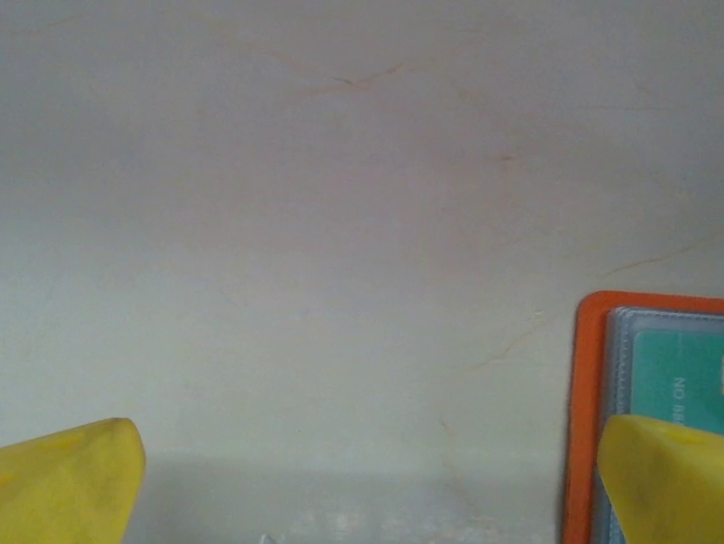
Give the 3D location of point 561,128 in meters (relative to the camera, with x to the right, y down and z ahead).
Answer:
(0.058, -0.042, 0.133)

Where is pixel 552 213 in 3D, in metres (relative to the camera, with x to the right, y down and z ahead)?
(0.055, -0.017, 0.133)

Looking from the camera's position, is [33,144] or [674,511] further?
[33,144]

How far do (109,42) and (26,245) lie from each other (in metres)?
0.065

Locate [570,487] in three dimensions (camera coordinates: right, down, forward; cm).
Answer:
(5.9, 6.1, 12.9)

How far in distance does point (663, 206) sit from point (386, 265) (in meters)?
0.083

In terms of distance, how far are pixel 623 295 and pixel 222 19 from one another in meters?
0.143

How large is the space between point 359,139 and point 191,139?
4.9 centimetres

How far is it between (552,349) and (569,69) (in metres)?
0.082

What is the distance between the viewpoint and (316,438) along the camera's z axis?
13.1 cm

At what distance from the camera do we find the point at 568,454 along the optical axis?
0.130 m

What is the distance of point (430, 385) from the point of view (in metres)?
0.131

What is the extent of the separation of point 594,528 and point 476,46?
0.142m

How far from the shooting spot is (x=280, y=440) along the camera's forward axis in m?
0.131

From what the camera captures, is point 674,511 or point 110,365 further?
point 110,365

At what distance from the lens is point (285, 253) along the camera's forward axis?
13.3 centimetres

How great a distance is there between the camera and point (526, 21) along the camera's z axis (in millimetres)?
134

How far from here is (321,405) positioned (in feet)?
0.431

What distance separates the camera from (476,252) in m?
0.132

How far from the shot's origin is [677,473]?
0.071 meters

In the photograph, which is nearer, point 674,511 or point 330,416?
point 674,511
